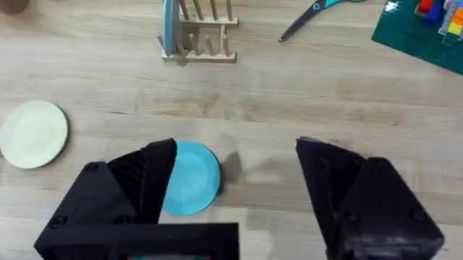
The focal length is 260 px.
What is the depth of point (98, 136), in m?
0.441
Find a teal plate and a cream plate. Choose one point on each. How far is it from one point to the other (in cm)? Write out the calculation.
Teal plate: pixel (195, 176), depth ≈ 41.4 cm
Cream plate: pixel (34, 129), depth ≈ 44.8 cm
Offset across the image ≈ 28.8 cm
Depth offset = 44.8 - 41.4 = 3.4 cm
Distance = √(offset across the image² + depth offset²) = √(28.8² + 3.4²) = 29.0 cm
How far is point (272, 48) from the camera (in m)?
0.460
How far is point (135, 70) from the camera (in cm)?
46.3
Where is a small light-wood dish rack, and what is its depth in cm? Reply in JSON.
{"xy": [195, 55], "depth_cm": 44.9}
